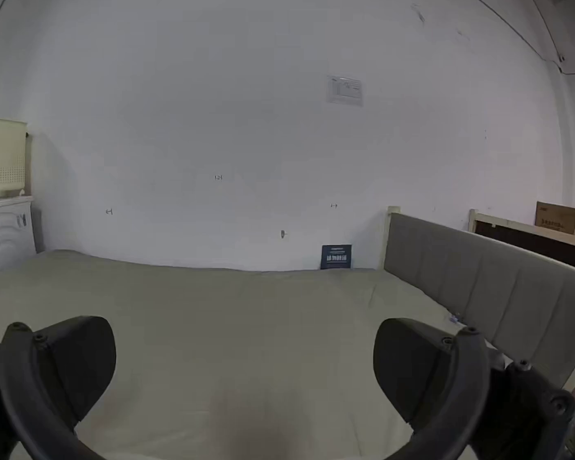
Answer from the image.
Is the spot at pixel 235,42 nearer than 20 inches to the camera or not? (Y/N)
N.

Does the spot at pixel 116,284 lie farther from the camera than the spot at pixel 313,106? (Y/N)
N.

What's the straight distance from the spot at pixel 82,168 over to the spot at pixel 116,284, in inches? Number only.
29.9

Find out if the spot at pixel 73,229 is farther than 30 inches from the camera
(Y/N)
Y.

